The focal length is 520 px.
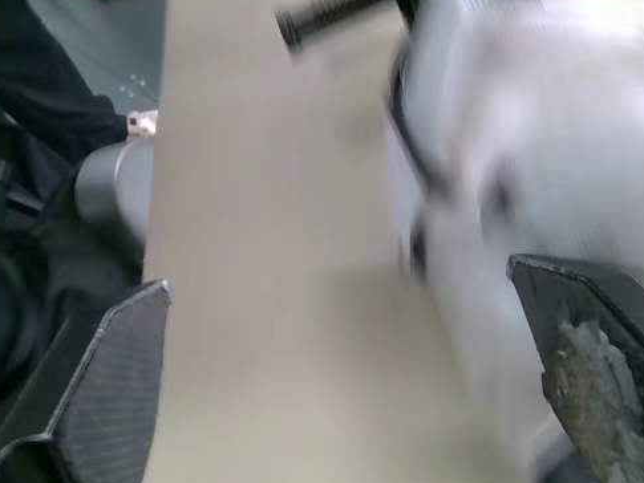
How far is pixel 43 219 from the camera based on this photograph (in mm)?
351

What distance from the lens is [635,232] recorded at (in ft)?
0.31

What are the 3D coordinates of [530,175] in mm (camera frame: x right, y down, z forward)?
(45, -14, 113)

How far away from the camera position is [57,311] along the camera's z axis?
286mm

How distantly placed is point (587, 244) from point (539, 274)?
1.3cm

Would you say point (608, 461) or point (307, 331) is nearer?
point (608, 461)

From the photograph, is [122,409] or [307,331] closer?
[122,409]

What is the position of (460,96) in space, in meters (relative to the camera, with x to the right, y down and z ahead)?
(0.033, -0.035, 0.127)

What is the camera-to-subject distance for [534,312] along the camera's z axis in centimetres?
9.4

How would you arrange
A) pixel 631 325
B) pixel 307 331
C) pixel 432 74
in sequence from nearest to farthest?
pixel 631 325
pixel 432 74
pixel 307 331

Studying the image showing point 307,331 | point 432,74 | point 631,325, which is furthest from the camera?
point 307,331

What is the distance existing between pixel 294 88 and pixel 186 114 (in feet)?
0.17

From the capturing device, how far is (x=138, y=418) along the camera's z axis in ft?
0.26

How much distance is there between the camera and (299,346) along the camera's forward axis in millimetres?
181

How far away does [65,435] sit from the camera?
0.196 feet

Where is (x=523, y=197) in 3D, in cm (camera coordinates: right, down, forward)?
(4.4, -1.0, 11.4)

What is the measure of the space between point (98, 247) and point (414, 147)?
27.8cm

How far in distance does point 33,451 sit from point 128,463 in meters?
0.02

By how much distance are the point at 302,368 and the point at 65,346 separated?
117mm

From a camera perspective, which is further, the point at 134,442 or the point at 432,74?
the point at 432,74

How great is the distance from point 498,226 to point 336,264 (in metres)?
0.08

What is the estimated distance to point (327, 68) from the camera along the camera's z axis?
226mm

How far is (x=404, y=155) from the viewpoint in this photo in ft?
0.46
